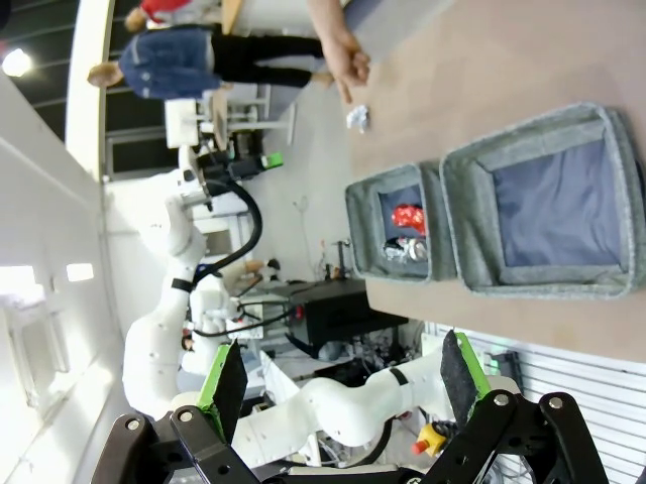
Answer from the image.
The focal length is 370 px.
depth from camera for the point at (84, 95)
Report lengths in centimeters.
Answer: Roughly 483.1cm.
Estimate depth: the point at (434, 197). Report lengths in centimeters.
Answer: Roughly 61.7cm.
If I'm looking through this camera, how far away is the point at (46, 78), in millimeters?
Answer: Roughly 4328mm.
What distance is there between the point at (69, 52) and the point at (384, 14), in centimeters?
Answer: Roughly 538.1cm.
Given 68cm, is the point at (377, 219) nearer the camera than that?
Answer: No.
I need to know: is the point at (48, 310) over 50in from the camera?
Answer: Yes.
